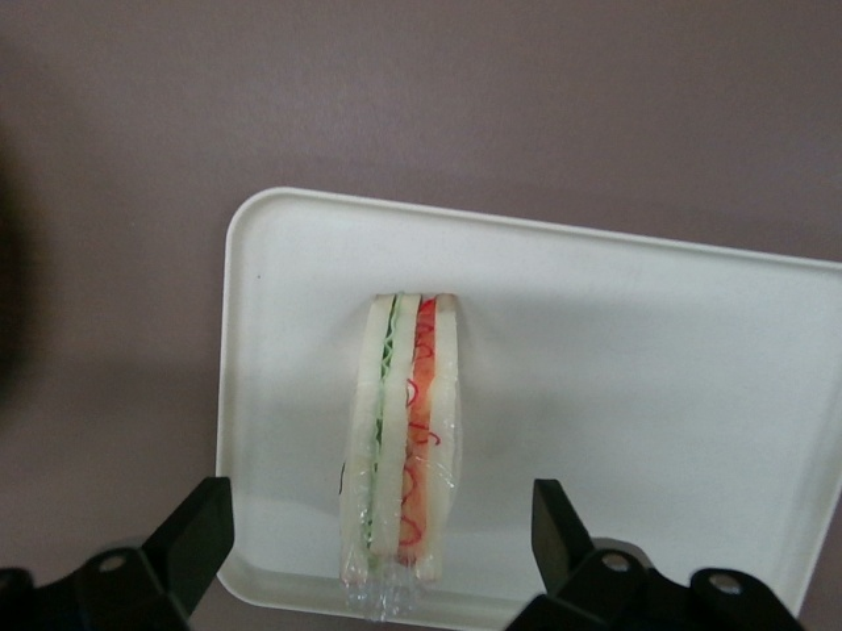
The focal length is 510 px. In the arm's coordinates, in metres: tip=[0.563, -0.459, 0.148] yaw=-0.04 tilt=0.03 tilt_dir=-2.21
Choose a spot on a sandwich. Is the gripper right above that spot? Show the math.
Sandwich: pixel (399, 441)
Going straight down, the gripper lands at: (400, 399)
Gap right in the image ≈ 0.000 m
Gap up in the image ≈ -0.017 m
Image right, in the arm's axes = (cos(yaw), sin(yaw)) = (cos(-0.04), sin(-0.04)) = (0.999, -0.040)
Image up, in the arm's axes = (-sin(yaw), cos(yaw)) = (0.040, 0.999)
Move = gap right × image right + gap up × image up = 0.000 × (0.999, -0.040) + (-0.017) × (0.040, 0.999) = (-0.001, -0.017) m
Target = tip + move = (0.563, -0.459) + (-0.001, -0.017) = (0.562, -0.476) m
Length of the move = √((-0.001)² + (-0.017)²) = 0.017 m
Lined up (within 0.02 m)? 0.017 < 0.02, so yes
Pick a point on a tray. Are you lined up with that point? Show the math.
Tray: pixel (630, 381)
Going straight down, the gripper lands at: (400, 399)
Gap right in the image ≈ 0.135 m
Gap up in the image ≈ -0.013 m, after correcting for the viewing angle (in raw pixels, the point is above the landing spot)
Image right, in the arm's axes = (cos(yaw), sin(yaw)) = (cos(-0.04), sin(-0.04)) = (0.999, -0.040)
Image up, in the arm's axes = (-sin(yaw), cos(yaw)) = (0.040, 0.999)
Move = gap right × image right + gap up × image up = 0.135 × (0.999, -0.040) + (-0.013) × (0.040, 0.999) = (0.134, -0.018) m
Target = tip + move = (0.563, -0.459) + (0.134, -0.018) = (0.697, -0.477) m
Length of the move = √(0.134² + (-0.018)²) = 0.135 m
Lined up (within 0.02 m)? 0.135 ≥ 0.02, so no
